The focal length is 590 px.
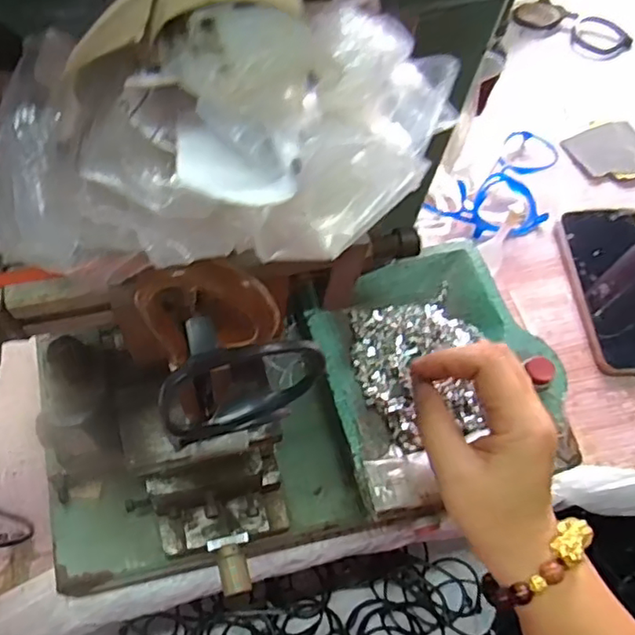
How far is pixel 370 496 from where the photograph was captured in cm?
38.3

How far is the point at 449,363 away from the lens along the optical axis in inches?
13.92

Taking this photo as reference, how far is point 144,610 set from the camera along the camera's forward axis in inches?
15.95

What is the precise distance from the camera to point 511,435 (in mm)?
332

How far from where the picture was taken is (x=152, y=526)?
387 millimetres

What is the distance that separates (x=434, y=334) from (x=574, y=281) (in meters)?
0.183

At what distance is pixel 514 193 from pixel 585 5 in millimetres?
807

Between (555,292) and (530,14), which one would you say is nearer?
(555,292)

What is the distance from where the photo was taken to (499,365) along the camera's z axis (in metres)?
0.338

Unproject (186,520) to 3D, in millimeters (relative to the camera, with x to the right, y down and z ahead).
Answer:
(-88, 134, 371)

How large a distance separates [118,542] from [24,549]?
9.2cm

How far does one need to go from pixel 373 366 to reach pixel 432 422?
0.091 meters

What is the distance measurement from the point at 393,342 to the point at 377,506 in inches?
4.94

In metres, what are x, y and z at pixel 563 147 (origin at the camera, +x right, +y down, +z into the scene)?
(0.243, -0.171, 0.652)

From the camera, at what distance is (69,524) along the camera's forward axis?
14.85 inches

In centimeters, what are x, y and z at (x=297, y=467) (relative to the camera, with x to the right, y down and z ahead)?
(-1.6, 10.7, 41.0)

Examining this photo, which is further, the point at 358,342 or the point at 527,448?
the point at 358,342

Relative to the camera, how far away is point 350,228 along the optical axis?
4.37 inches

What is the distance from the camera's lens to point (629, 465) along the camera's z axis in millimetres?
490

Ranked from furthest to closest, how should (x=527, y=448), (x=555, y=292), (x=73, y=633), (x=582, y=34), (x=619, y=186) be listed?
(x=582, y=34), (x=619, y=186), (x=555, y=292), (x=73, y=633), (x=527, y=448)

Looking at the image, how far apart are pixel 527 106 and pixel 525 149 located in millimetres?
112

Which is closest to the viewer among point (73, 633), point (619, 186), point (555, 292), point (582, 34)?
point (73, 633)

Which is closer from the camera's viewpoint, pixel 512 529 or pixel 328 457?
pixel 512 529
